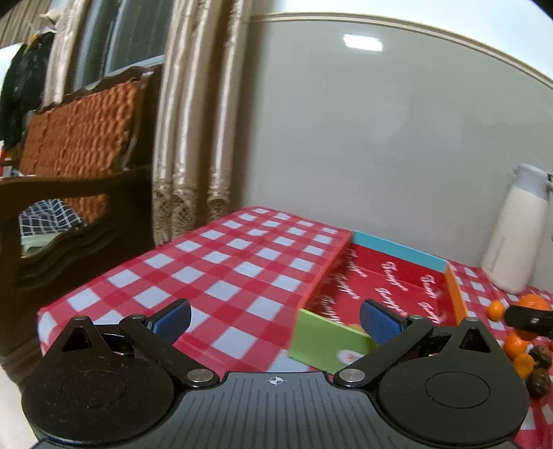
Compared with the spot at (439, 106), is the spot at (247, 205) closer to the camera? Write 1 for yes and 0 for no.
0
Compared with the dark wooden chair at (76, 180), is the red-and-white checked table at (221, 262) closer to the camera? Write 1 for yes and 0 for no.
1
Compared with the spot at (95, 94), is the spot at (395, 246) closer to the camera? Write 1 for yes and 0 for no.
1
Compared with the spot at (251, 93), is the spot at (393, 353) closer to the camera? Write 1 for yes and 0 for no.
1
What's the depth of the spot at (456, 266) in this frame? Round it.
45 centimeters
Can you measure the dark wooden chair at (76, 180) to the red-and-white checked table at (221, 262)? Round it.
40 centimeters
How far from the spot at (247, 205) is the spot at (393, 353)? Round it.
65 centimeters
